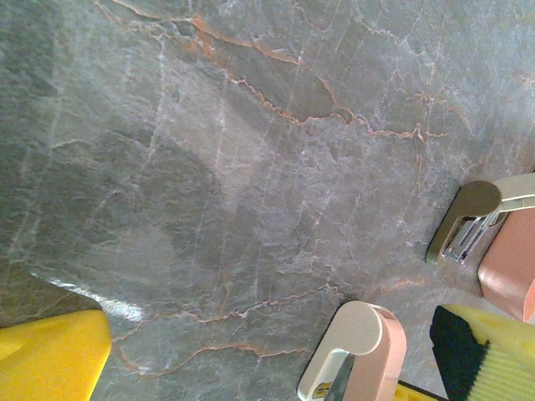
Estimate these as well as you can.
For this frame, decide whether the end effector is aligned with the pale pink stapler at pixel <355, 363> to within 50 mm.
Answer:
No
left/right distance from the fingertips to the mini stapler at pixel <481, 204>
Answer:
Right: 141 mm
The mini stapler at pixel <481, 204> is how far from the camera?
Answer:
215 mm
